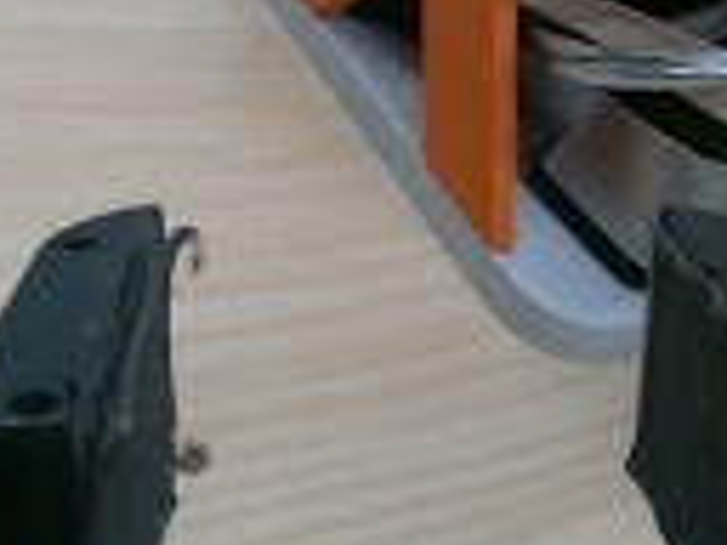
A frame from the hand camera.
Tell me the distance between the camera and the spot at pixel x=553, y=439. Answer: 29.3 centimetres
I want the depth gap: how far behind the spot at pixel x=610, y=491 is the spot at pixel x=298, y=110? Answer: 7.5 centimetres
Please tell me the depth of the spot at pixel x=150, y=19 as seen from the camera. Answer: 37.2 centimetres
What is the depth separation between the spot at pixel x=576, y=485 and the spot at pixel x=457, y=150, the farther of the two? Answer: 4.4 centimetres
